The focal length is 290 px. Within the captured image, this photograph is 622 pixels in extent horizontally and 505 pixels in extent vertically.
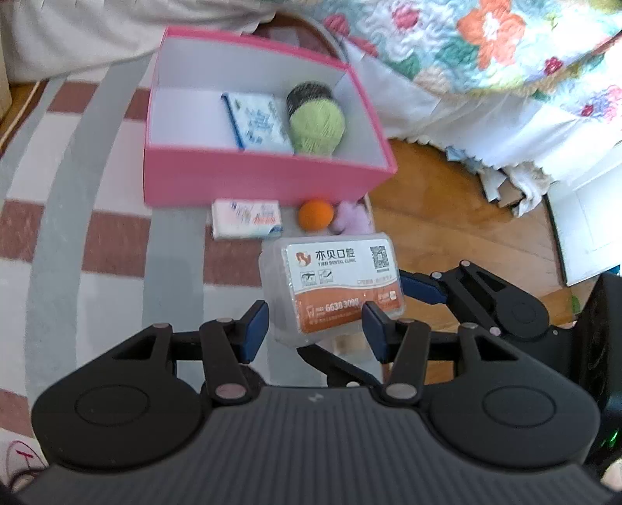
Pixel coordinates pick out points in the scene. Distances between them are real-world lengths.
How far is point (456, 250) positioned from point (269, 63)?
505 millimetres

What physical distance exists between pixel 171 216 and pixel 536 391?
327mm

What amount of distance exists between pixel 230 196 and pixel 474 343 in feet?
0.924

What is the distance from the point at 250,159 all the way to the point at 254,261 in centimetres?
12.2

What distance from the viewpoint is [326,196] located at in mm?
367

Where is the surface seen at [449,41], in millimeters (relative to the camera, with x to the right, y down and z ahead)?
(202, -297, 322)

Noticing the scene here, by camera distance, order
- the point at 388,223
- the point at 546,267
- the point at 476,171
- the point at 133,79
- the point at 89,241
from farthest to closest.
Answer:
the point at 546,267
the point at 476,171
the point at 388,223
the point at 133,79
the point at 89,241

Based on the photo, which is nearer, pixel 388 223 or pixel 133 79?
pixel 133 79

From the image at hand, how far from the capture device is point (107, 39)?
265mm

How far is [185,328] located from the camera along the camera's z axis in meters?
0.256

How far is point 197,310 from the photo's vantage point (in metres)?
0.271

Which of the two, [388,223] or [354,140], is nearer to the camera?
[354,140]

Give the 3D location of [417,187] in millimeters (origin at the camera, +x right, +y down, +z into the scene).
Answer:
(218, -112, 574)

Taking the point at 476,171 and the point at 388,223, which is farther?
the point at 476,171

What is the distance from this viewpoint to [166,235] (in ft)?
0.920

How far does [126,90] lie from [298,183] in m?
0.291

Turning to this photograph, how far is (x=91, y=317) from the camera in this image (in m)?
0.209

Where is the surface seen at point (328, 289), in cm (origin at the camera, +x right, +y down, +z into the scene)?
(0.8, 2.7, 15.5)

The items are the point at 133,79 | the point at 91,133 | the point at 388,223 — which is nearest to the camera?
the point at 91,133

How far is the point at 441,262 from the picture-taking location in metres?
0.522

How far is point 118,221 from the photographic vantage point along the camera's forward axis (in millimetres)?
256

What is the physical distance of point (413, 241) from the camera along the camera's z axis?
0.495 meters

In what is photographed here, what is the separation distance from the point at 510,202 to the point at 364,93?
0.701m
